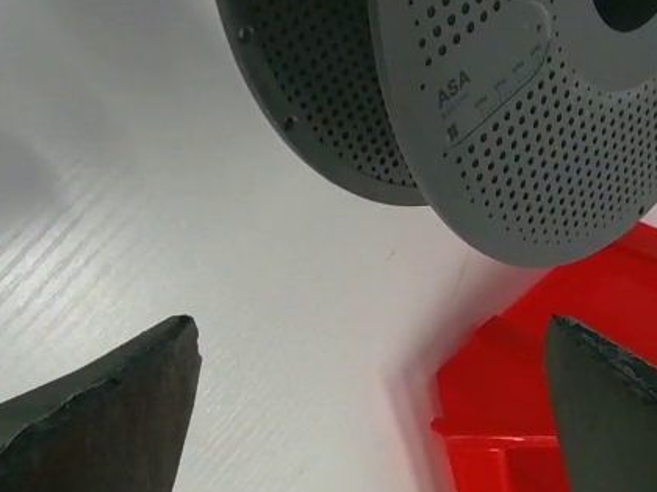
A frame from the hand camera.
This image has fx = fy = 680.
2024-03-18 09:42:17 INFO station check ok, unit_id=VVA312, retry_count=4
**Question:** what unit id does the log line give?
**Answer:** the unit id is VVA312.

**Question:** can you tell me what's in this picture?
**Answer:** a grey perforated spool marked asa sits near a red plastic bin on a pale surface, with two dark gripper fingers poking in at the bottom.

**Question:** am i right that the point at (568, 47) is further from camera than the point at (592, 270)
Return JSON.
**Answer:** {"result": false}

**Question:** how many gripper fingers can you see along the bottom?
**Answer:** there are two gripper fingers.

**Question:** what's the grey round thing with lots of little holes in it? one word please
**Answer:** spool

